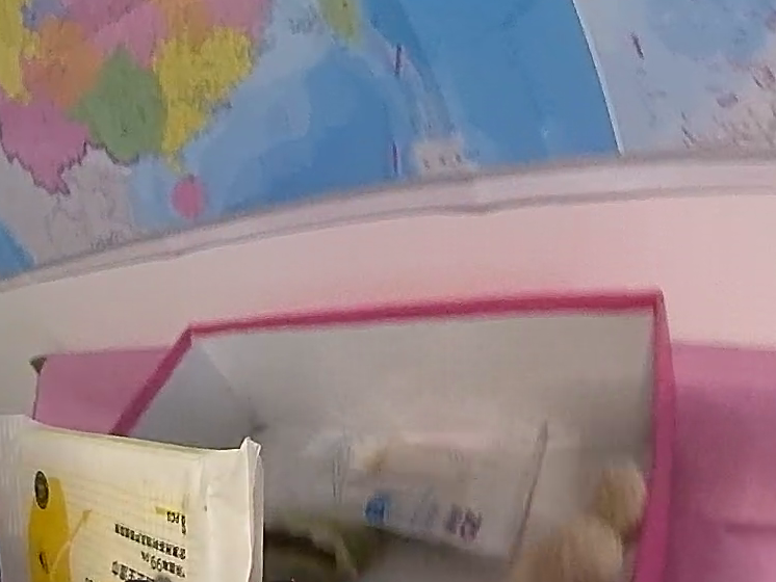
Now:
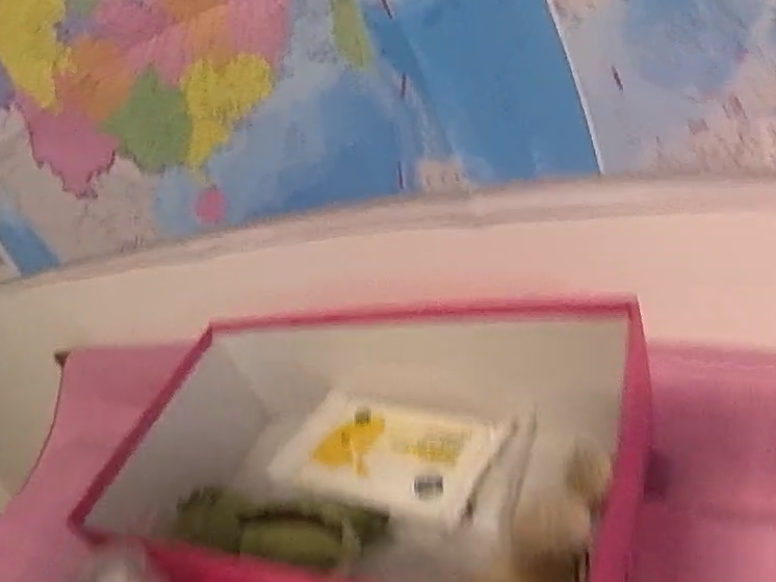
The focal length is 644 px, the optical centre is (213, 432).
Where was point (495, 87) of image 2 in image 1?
[501, 57]
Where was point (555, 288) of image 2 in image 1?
[568, 281]
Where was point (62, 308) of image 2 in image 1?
[38, 310]
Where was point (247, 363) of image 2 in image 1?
[231, 368]
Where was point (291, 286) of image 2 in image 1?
[277, 283]
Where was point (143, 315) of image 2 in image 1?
[120, 317]
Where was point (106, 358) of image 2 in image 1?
[83, 363]
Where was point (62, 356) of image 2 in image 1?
[39, 363]
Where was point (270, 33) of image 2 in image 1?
[250, 5]
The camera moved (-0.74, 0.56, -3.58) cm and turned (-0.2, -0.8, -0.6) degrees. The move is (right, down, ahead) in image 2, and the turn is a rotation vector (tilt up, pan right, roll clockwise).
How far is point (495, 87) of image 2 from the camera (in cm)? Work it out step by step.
Same point in image 1: (501, 57)
Lens distortion: too large to triangulate
Estimated depth ≈ 25.5 cm
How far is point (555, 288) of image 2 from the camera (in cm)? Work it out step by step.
Same point in image 1: (568, 281)
Lens distortion: too large to triangulate
Estimated depth ≈ 31.4 cm
